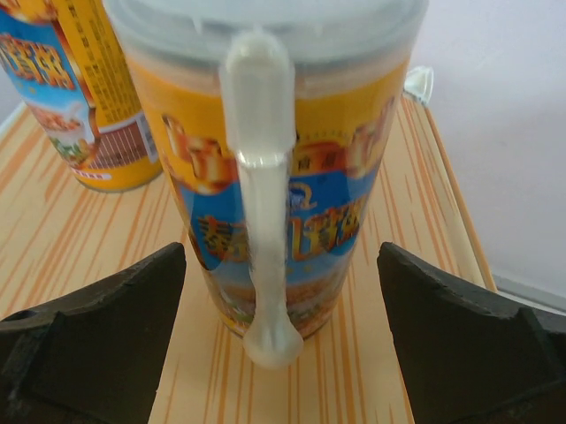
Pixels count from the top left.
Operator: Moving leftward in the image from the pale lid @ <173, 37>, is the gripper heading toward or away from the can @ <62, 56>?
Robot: toward
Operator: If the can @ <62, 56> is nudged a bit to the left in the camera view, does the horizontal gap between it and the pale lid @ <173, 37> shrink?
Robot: no
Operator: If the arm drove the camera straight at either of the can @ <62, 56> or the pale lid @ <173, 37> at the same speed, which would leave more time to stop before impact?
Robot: the can
